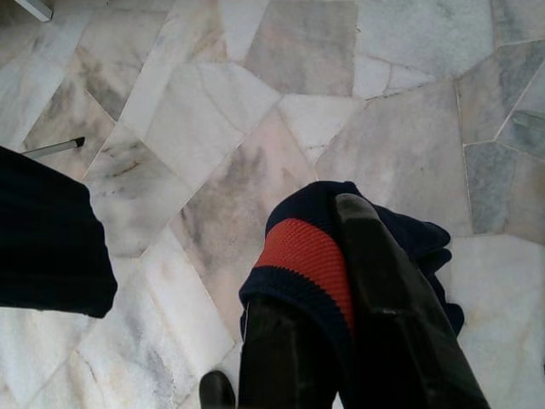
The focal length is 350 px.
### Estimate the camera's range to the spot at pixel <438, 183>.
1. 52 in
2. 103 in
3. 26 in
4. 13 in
3.

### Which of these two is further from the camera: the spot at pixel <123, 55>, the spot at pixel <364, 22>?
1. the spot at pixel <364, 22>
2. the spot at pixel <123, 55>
2.

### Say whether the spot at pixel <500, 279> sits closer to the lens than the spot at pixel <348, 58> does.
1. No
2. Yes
2.

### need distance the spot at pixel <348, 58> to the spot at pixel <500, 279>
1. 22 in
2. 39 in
1.

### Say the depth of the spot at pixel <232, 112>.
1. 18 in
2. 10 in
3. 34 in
3.

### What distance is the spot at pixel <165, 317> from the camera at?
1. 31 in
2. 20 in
1.

